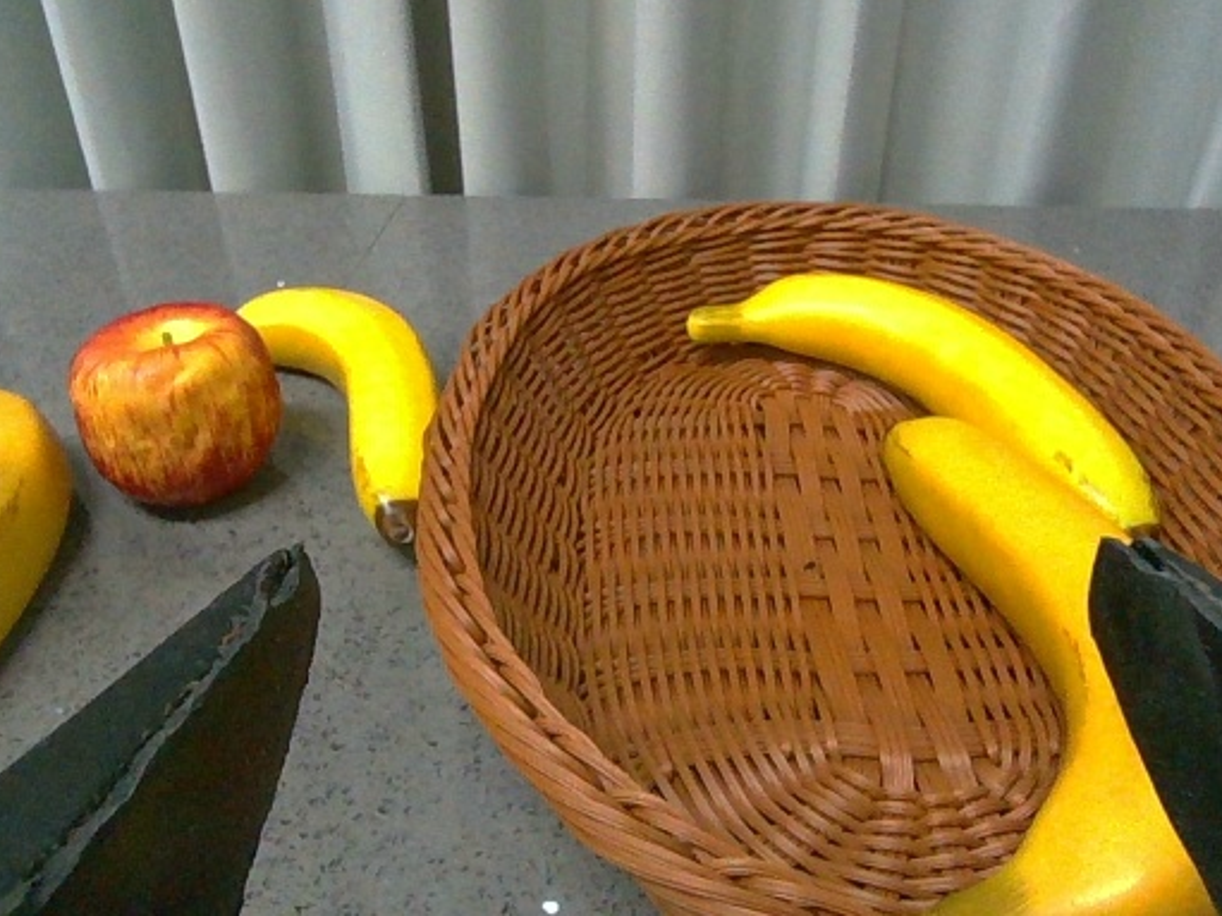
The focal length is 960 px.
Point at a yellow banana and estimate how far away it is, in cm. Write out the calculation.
Pixel: (921, 343)
Edges: (757, 292), (1134, 457)
Span in the image = √((1134 - 757)² + (457 - 292)²) = 412 px
Real span ≈ 15.8 cm
Depth = focal length · real span / span in the image = 960 · 15.8 / 412 = 36.8 cm
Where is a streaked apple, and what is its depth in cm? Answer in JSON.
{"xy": [173, 383], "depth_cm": 32.6}
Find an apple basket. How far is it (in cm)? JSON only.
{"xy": [699, 623], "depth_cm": 28.8}
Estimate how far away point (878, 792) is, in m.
0.239
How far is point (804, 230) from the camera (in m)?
0.423
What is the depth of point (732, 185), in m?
0.666
